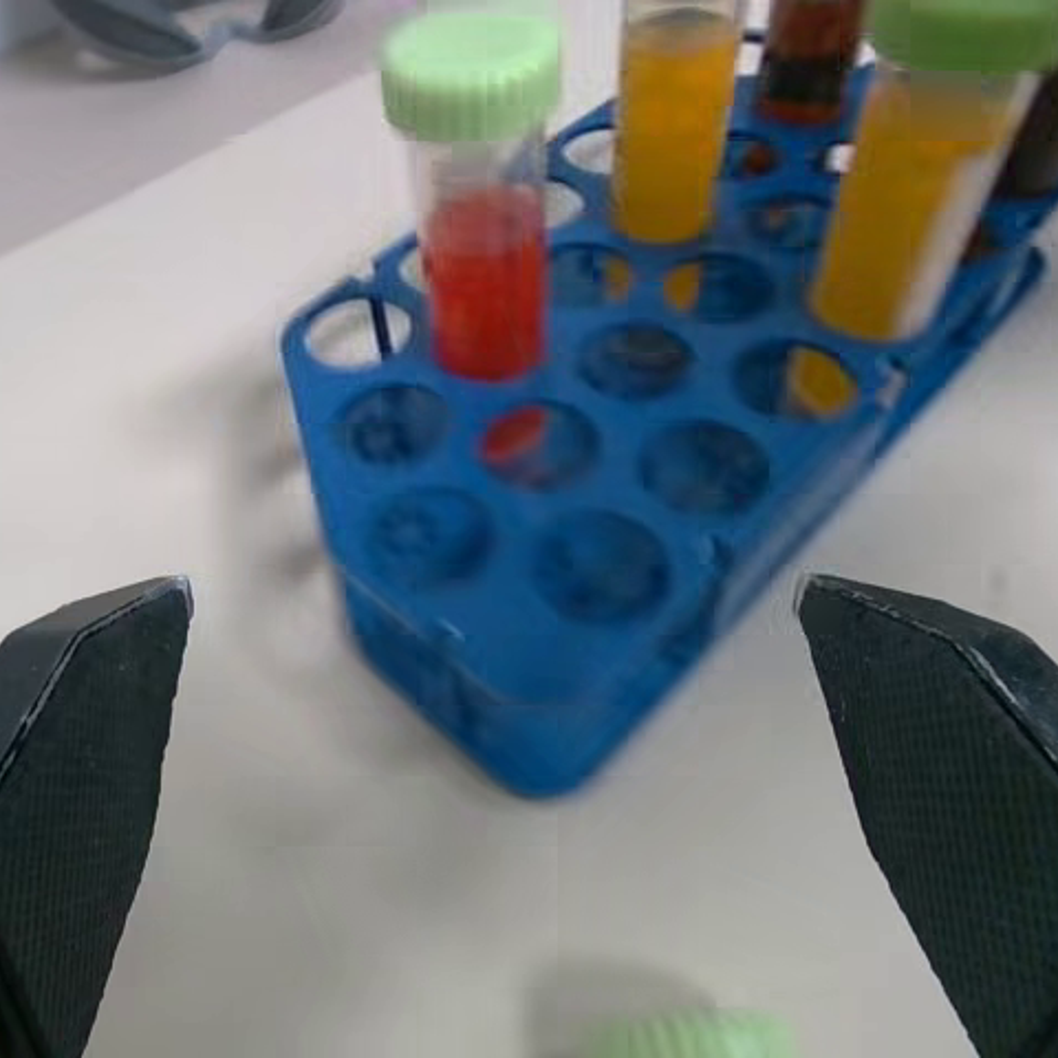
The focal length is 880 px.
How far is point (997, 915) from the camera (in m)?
0.068
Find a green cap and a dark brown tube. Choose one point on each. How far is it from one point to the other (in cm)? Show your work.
Green cap: pixel (468, 76), depth ≈ 16.3 cm
Dark brown tube: pixel (810, 45), depth ≈ 24.8 cm
Difference in the image plane ≈ 11.6 cm
Depth difference = 24.8 - 16.3 = 8.5 cm
Total distance = sqrt(difference in the image plane^2 + depth difference^2) = sqrt(11.6^2 + 8.5^2) = 14.4 cm
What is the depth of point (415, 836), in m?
0.191
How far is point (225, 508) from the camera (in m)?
0.257
